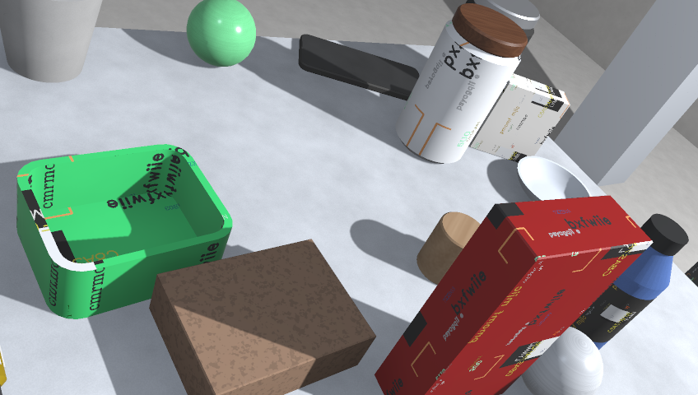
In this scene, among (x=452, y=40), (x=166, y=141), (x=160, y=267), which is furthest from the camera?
(x=452, y=40)

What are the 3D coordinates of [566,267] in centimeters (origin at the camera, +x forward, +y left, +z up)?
(30.6, -11.0, -3.5)

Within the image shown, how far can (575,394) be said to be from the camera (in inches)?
16.10

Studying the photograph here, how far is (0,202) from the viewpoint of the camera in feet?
1.315

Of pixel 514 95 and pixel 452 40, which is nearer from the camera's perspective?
pixel 452 40

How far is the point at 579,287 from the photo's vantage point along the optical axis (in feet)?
1.102

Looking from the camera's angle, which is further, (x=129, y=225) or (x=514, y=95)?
(x=514, y=95)

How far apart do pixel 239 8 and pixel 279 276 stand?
0.298 m

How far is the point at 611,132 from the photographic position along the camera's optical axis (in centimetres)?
222.7

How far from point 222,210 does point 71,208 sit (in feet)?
0.348

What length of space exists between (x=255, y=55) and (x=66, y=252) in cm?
33.2

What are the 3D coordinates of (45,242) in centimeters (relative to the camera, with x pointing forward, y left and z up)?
(33.8, 16.9, -2.5)

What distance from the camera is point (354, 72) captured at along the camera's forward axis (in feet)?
2.236

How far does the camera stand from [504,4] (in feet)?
2.167

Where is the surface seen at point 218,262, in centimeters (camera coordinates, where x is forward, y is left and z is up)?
(38.2, 8.2, -4.1)

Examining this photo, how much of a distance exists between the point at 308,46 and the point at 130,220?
0.340 m

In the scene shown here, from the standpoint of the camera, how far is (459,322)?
33.1 cm

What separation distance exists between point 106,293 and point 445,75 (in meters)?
0.351

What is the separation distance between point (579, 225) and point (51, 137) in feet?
1.240

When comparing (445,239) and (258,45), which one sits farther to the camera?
(258,45)

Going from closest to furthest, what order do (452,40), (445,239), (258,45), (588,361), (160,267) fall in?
(160,267), (588,361), (445,239), (452,40), (258,45)

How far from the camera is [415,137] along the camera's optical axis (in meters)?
0.604

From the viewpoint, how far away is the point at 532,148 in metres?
0.668
